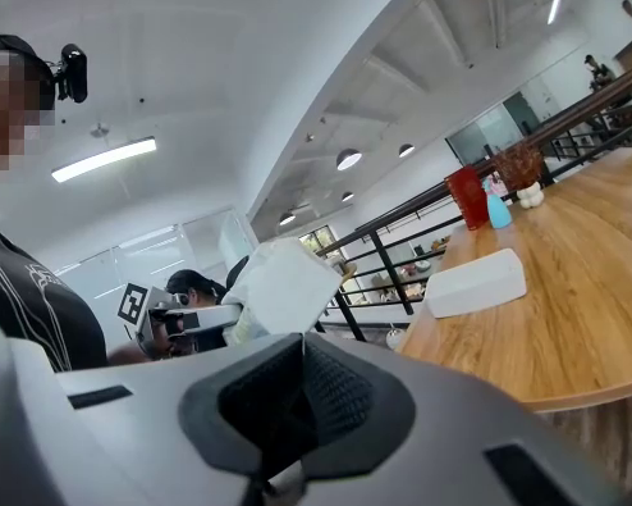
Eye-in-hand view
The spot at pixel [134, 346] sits 0.2 metres from the camera.
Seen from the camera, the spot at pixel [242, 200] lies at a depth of 3.2 metres.
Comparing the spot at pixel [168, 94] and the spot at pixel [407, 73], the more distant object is the spot at pixel [407, 73].
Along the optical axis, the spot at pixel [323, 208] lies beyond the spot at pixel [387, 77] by 3.3 metres.
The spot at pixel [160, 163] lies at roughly 2.5 metres from the camera.
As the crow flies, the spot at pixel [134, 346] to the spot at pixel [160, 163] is 3.7 metres.
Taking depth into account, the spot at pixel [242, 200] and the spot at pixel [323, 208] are 3.6 metres apart.
